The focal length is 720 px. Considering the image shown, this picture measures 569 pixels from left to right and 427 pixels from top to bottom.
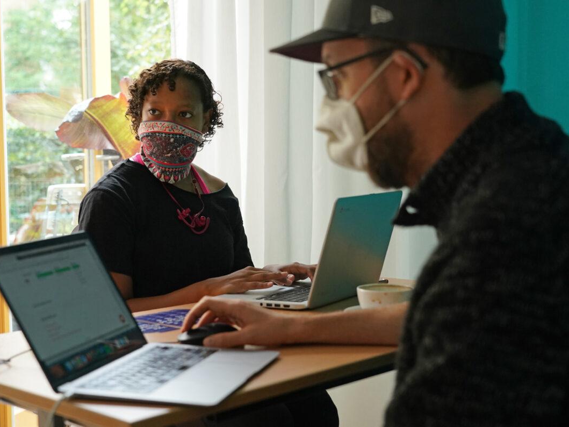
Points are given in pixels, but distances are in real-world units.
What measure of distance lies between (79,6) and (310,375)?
243cm

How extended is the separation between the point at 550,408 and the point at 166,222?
1415 mm

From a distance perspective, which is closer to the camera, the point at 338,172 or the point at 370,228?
the point at 370,228

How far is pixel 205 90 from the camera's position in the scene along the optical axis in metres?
2.17

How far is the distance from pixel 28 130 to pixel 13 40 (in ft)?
1.14

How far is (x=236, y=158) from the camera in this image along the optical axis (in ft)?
8.92

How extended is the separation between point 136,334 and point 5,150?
1.59 meters

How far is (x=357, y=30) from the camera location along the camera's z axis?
1.00 m

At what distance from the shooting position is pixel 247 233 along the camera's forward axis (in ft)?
8.80

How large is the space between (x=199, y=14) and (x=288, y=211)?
2.76 feet

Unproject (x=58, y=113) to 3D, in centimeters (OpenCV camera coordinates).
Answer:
(-93, -41, 295)

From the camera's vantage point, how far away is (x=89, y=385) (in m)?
1.05

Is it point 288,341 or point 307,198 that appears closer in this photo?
point 288,341

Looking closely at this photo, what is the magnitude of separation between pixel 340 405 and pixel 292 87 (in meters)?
1.14

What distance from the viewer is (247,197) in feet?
8.75

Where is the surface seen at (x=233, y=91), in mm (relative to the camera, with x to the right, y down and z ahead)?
(-192, -459, 2693)

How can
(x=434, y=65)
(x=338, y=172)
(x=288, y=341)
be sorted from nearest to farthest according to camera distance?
(x=434, y=65) → (x=288, y=341) → (x=338, y=172)

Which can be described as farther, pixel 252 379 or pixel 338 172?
pixel 338 172

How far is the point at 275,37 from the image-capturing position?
2578 millimetres

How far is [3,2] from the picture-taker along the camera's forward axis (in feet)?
8.89

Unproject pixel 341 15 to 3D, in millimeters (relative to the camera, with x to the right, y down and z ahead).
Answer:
(82, -282, 1028)

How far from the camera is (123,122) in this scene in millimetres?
2568

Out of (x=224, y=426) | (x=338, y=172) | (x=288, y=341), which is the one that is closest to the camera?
(x=288, y=341)
